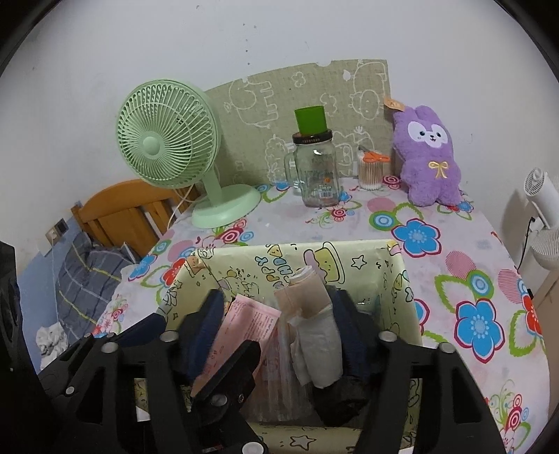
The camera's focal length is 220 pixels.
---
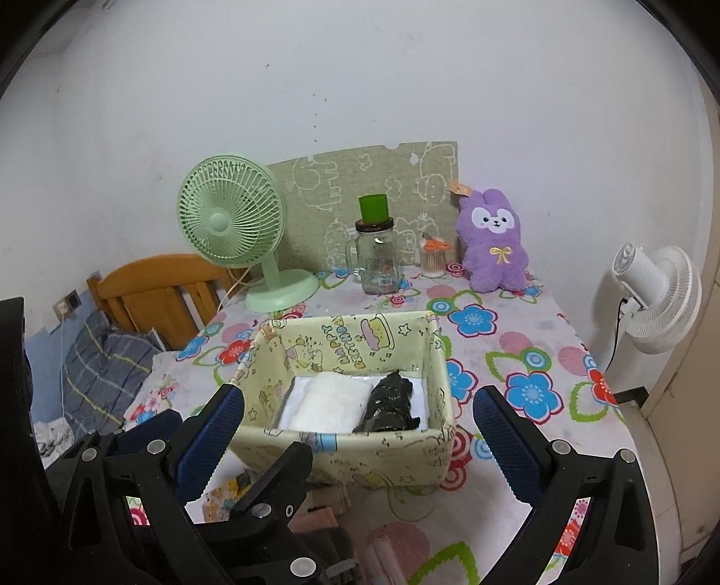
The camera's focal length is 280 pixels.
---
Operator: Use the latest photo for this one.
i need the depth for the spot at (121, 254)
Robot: 29.5 inches
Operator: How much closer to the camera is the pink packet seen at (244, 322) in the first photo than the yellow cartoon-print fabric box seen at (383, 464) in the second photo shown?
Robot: 1.7 inches
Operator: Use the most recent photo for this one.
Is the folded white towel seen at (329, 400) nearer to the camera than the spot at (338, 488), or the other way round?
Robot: the spot at (338, 488)
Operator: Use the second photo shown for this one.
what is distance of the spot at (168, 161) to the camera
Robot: 22.3 inches
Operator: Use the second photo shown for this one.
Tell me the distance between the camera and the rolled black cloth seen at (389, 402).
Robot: 10.4 inches
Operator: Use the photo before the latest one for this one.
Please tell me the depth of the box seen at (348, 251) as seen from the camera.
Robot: 6.6 inches
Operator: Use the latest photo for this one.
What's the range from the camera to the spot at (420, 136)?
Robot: 19.2 inches
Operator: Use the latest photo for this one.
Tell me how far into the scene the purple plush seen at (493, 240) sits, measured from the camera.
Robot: 18.1 inches
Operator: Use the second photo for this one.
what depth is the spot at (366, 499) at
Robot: 8.4 inches
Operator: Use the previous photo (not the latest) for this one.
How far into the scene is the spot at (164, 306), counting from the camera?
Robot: 6.2 inches
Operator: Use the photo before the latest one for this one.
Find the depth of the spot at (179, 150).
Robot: 11.7 inches
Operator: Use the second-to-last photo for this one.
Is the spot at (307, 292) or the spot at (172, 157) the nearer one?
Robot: the spot at (307, 292)
